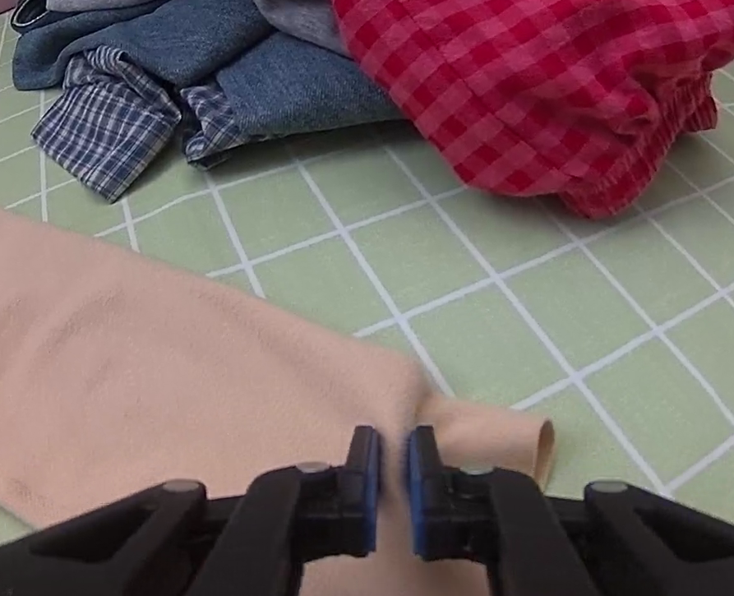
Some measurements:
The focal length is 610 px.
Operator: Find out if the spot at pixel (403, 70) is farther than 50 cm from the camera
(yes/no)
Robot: No
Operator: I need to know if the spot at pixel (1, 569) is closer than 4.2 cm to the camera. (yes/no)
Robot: No
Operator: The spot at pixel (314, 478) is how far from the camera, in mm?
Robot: Its depth is about 99 mm.
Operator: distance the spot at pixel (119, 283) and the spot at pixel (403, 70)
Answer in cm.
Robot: Around 12.5 cm.
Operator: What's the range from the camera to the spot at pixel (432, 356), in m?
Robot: Roughly 0.192 m from the viewpoint.
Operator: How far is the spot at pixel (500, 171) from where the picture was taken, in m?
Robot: It's roughly 0.210 m from the lens.
